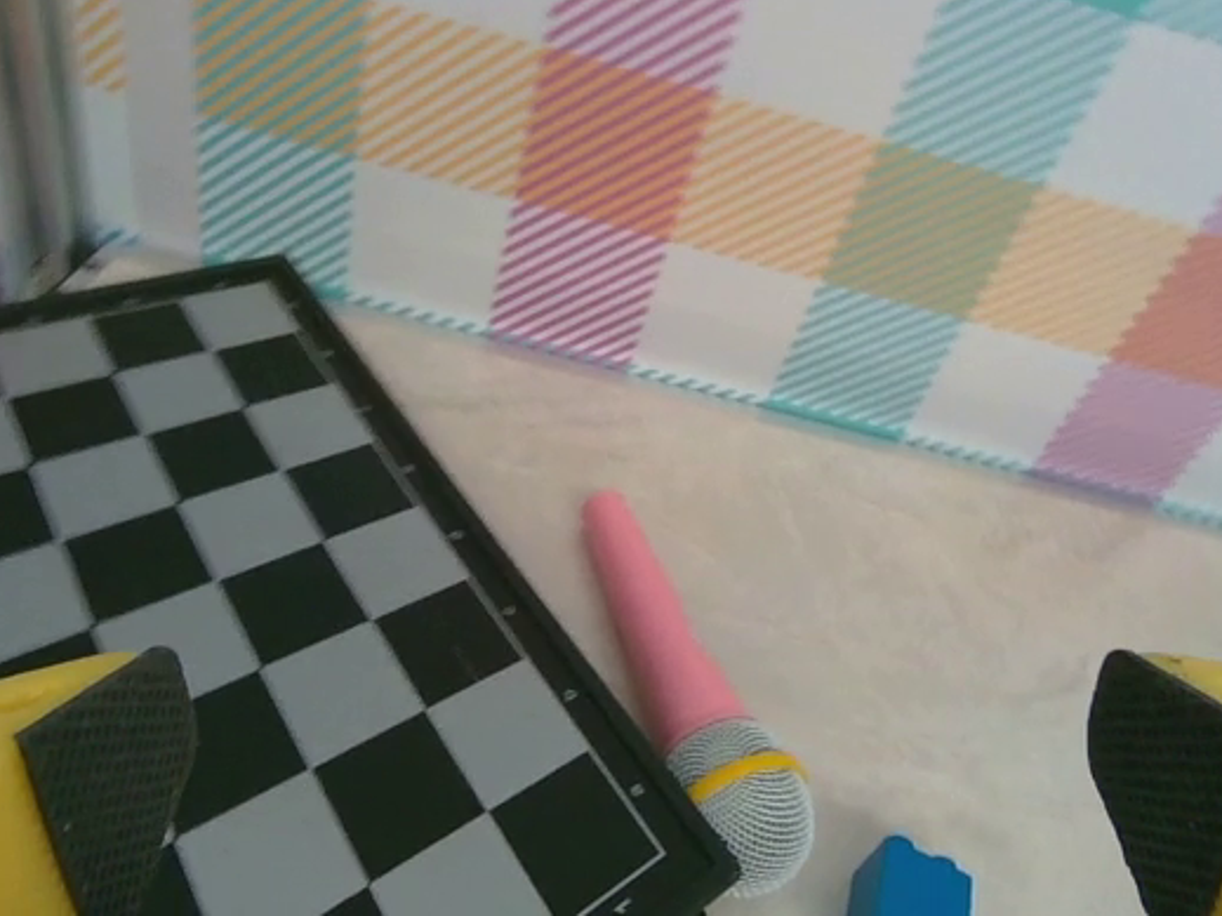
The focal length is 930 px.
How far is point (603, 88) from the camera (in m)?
0.462
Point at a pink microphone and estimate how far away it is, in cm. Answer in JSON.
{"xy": [742, 780], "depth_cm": 30.7}
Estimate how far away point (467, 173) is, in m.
0.496
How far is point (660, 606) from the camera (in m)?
0.378
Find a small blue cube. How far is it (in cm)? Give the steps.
Position in the image: (898, 881)
Edge pixels: (855, 875), (966, 875)
Apparent size = 966 - 855 = 111 px
True size ≈ 3.8 cm
Distance from the camera = focal length × true size / apparent size = 930 × 3.8 / 111 = 31.8 cm
